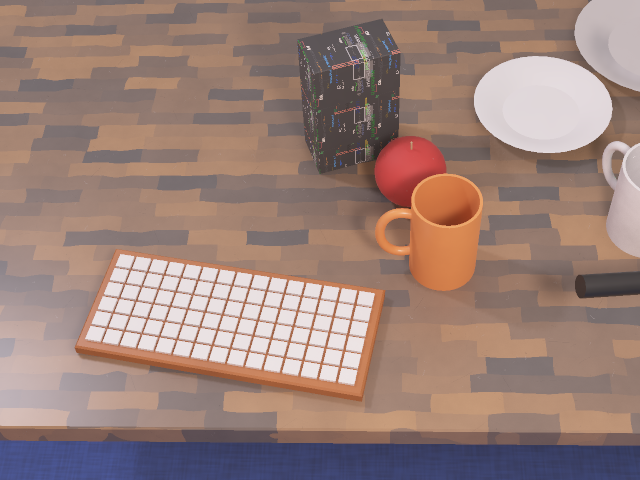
- depth reading for the box at pixel (x=349, y=94): 1.14 meters
- farther one between the mug at pixel (x=435, y=244) and the plate at pixel (x=543, y=104): The plate
- less depth (the spot at (x=71, y=39) vs the spot at (x=487, y=180)): The spot at (x=487, y=180)
- closest to lens, the spot at (x=554, y=183) or the spot at (x=443, y=19): The spot at (x=554, y=183)
- distance from camera to the keyboard at pixel (x=235, y=324): 1.08 meters
- sensor-to-spot at (x=424, y=157) distance: 1.14 meters
